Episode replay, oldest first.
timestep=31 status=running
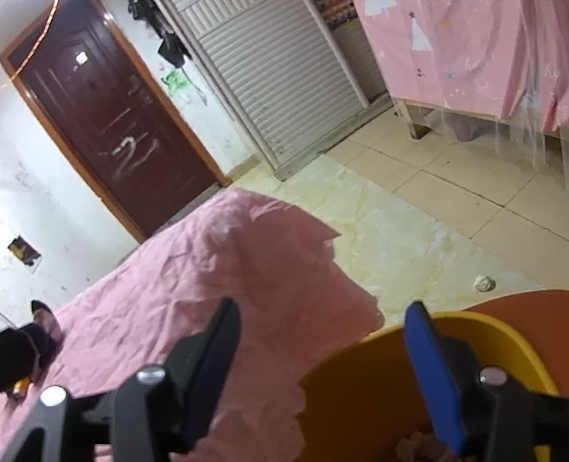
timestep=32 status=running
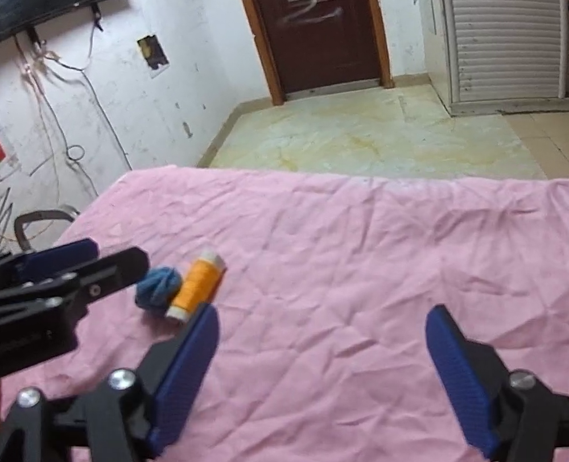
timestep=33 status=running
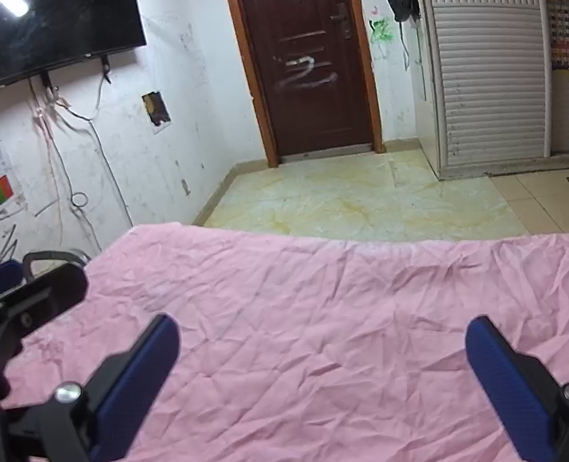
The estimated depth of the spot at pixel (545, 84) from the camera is 1.489 m.
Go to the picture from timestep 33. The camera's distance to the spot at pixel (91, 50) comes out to 1.163 m.
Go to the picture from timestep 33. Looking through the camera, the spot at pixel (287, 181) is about 2.469 m away.
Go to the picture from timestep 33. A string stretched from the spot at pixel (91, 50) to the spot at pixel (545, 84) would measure 2.353 m.
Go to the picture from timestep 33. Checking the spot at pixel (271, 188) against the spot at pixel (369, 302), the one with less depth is the spot at pixel (369, 302).
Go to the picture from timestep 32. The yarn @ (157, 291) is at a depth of 0.216 m.
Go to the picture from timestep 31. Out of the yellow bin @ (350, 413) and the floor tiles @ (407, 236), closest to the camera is the yellow bin.
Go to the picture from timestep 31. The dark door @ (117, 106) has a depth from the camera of 2.313 m.
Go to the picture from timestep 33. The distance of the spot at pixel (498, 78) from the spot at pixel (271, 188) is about 1.642 m.
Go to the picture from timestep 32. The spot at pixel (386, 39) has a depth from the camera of 2.111 m.
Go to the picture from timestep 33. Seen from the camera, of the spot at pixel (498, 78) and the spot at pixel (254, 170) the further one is the spot at pixel (254, 170).
